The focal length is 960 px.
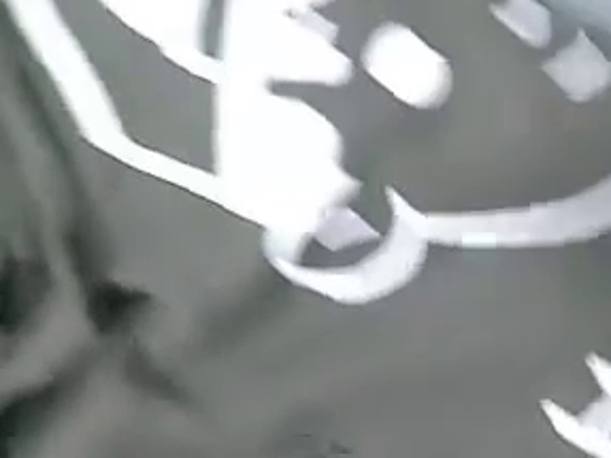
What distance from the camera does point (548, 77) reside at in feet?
0.582

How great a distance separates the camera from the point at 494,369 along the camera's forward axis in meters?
0.192

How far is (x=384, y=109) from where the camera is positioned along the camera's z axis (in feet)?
0.594

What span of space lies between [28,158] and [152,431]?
0.059 metres

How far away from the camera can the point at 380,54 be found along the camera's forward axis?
7.04 inches

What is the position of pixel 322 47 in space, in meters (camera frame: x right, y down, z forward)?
(0.003, -0.032, 0.179)

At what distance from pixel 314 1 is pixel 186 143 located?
0.035 meters

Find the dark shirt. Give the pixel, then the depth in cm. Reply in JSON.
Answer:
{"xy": [565, 231], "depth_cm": 18.4}

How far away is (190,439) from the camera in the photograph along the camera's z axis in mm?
199

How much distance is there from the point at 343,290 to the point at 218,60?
49 millimetres

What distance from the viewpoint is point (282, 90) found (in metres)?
0.182

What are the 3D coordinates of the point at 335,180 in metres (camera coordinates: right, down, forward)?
(0.006, -0.009, 0.184)

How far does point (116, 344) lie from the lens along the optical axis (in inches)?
7.77

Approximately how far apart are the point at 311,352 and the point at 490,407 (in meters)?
0.039

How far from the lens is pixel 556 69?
17.7 cm
